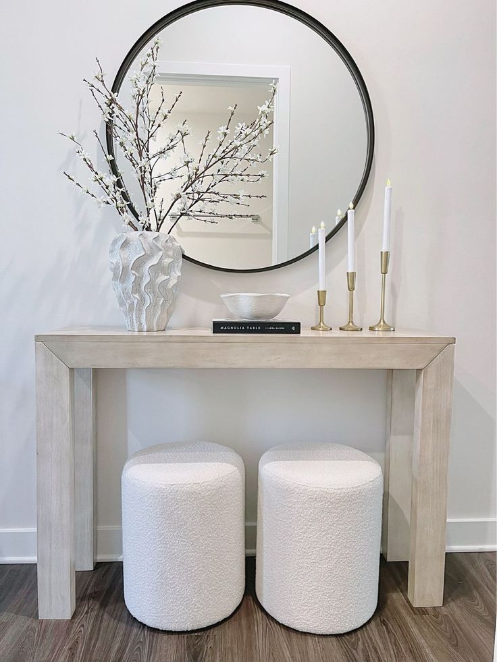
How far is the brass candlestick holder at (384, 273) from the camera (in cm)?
164.9
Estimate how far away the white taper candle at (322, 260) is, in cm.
162.2
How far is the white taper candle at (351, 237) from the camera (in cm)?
161.7
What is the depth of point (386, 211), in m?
1.588
